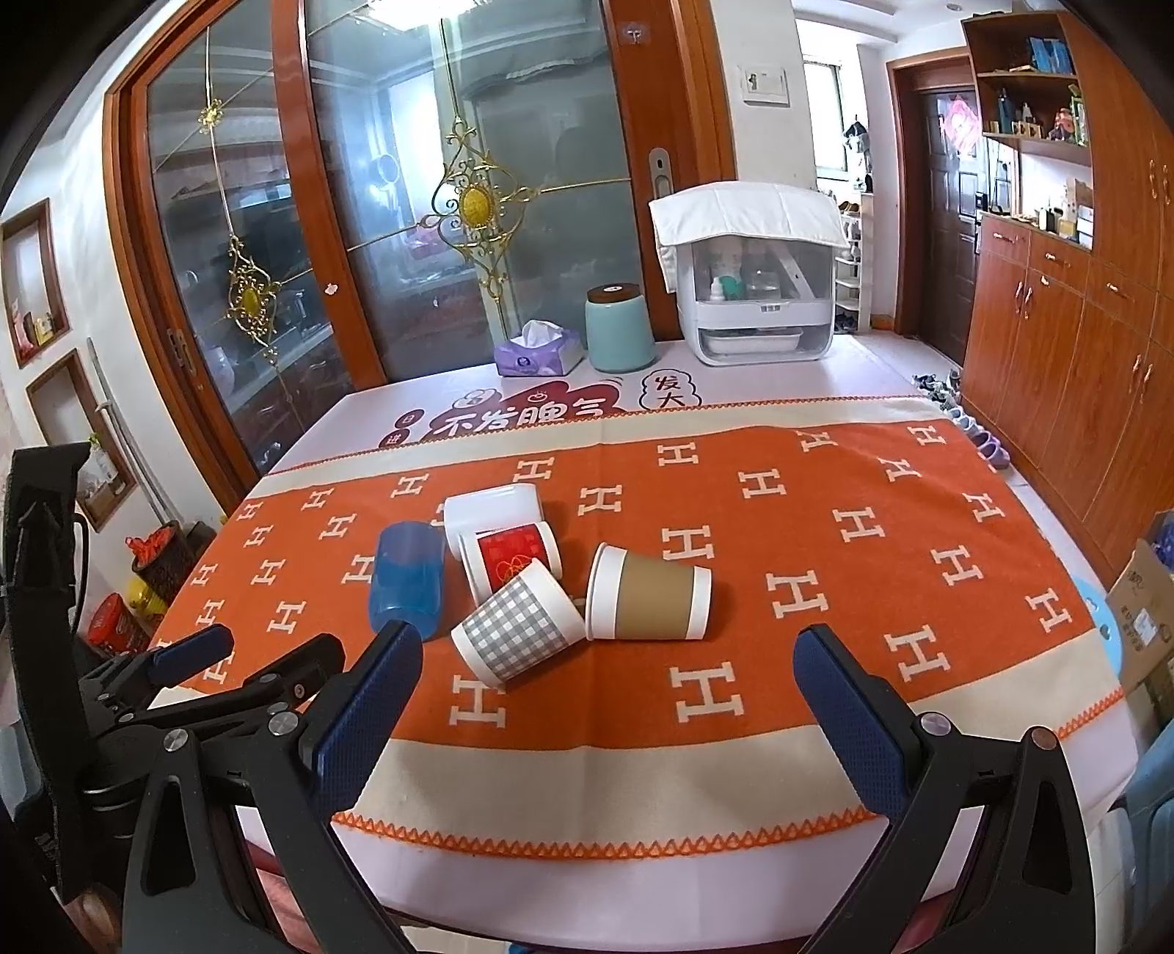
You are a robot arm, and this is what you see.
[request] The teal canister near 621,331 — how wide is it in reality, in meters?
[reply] 0.111 meters.
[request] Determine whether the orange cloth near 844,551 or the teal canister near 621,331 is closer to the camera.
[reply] The orange cloth.
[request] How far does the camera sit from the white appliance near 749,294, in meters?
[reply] 0.639 meters.
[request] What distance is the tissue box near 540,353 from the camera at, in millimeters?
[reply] 758 millimeters.
